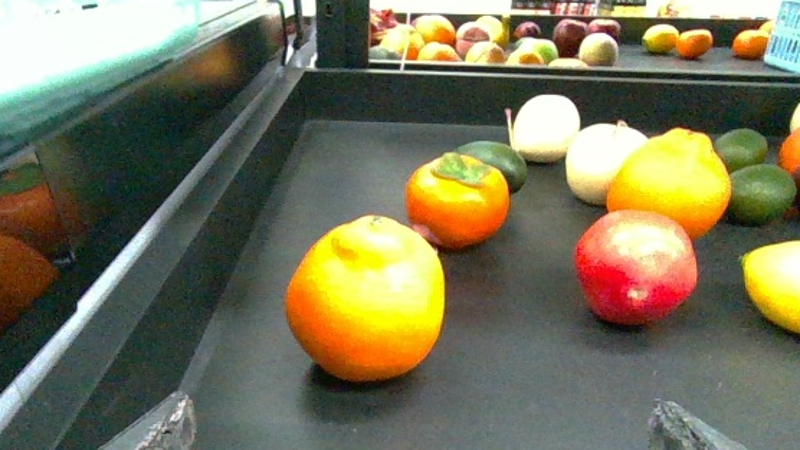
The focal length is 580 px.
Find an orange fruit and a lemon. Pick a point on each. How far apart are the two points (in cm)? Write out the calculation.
Orange fruit: pixel (366, 298), depth: about 30.8 cm
Lemon: pixel (790, 289), depth: about 37.7 cm
Offset across the image: about 28.1 cm
Depth offset = 37.7 - 30.8 = 6.9 cm
Total distance = sqrt(offset across the image^2 + depth offset^2) = sqrt(28.1^2 + 6.9^2) = 28.9 cm
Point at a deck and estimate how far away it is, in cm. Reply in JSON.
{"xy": [514, 393], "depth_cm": 34.7}
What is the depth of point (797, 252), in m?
0.387
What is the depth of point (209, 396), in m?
0.338
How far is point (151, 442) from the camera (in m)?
0.084
